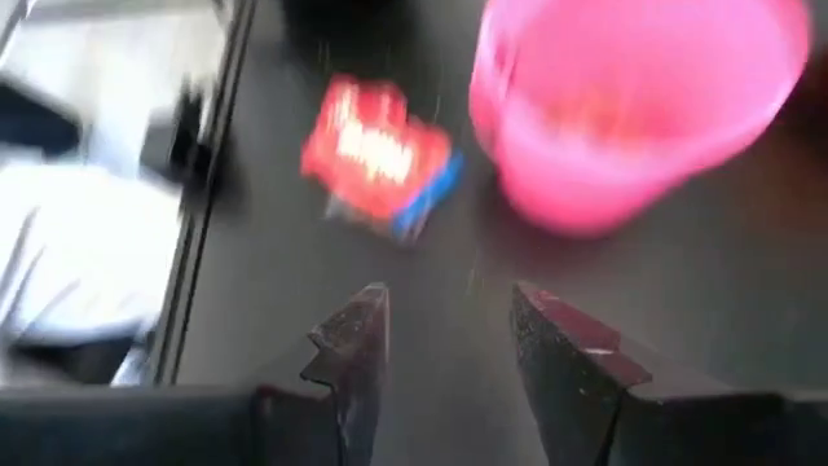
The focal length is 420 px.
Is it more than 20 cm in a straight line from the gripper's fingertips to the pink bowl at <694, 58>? yes
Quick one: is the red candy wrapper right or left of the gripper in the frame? left
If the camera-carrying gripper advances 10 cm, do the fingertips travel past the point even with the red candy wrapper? no
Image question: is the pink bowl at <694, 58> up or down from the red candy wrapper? up
